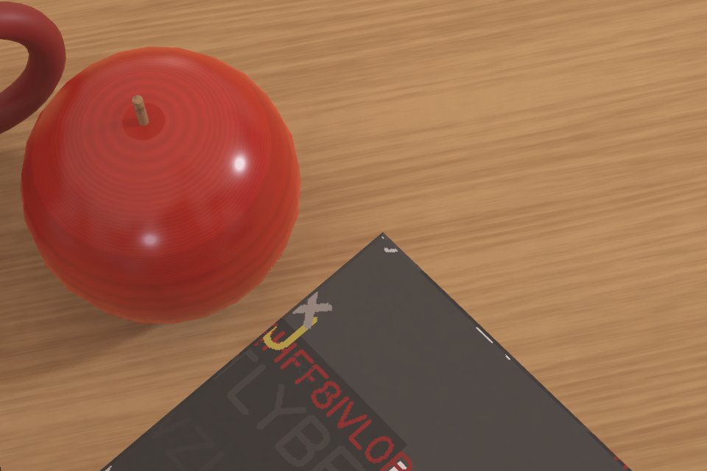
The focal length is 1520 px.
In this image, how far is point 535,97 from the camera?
1.455 ft

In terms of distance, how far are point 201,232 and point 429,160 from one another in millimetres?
94

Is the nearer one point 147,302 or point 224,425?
point 224,425

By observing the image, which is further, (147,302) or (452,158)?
(452,158)

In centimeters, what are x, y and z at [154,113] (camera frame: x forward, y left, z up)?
(36.7, 4.8, 2.9)

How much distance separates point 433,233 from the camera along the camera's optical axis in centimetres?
42.5

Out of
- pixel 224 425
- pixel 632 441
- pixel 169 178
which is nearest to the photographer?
pixel 224 425

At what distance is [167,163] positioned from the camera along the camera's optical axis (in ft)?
1.189

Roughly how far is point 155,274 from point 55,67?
75 mm

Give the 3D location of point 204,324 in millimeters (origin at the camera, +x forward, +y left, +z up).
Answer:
(414, 41, -24)

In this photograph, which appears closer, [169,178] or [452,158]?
[169,178]

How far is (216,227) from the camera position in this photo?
0.366 meters

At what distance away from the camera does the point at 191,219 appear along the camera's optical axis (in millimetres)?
363

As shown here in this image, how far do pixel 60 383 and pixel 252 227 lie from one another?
0.077 meters

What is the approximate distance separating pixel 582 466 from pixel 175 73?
0.191 metres

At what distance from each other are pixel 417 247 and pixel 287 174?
5.7 centimetres

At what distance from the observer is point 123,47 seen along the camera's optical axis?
0.454 m

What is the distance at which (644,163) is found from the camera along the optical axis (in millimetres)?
433

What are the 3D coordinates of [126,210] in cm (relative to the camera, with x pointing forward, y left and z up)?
(36.2, 5.4, 0.6)

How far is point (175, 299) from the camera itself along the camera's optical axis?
0.375m

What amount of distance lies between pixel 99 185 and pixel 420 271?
0.152 meters

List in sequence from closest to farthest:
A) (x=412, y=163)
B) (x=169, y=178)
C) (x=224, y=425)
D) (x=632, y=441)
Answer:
(x=224, y=425)
(x=169, y=178)
(x=632, y=441)
(x=412, y=163)

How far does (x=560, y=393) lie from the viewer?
1.325 feet
